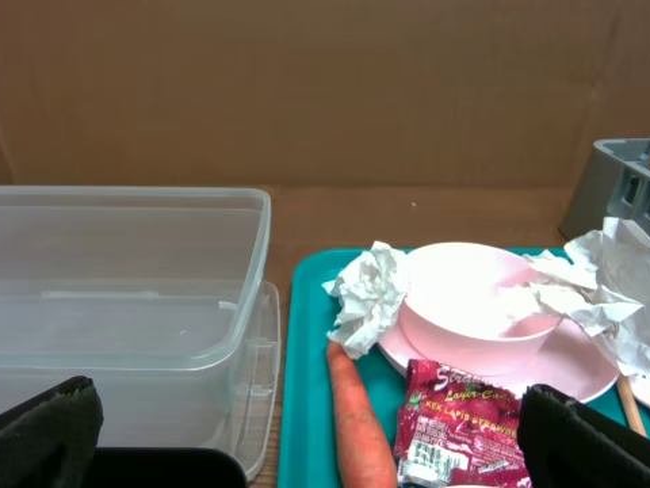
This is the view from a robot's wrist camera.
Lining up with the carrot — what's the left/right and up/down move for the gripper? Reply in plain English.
The move is 29 millimeters to the right and 127 millimeters down.
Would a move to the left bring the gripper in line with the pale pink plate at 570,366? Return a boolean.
False
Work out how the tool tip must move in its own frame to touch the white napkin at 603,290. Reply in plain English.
The fingertips will meet the white napkin at 603,290 after a gripper-frame move of 181 millimeters to the right, 72 millimeters down and 160 millimeters forward.
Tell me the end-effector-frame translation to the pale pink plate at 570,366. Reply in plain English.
In the gripper's own frame, the offset from the fingertips to the pale pink plate at 570,366 is 184 millimeters to the right, 141 millimeters down and 169 millimeters forward.
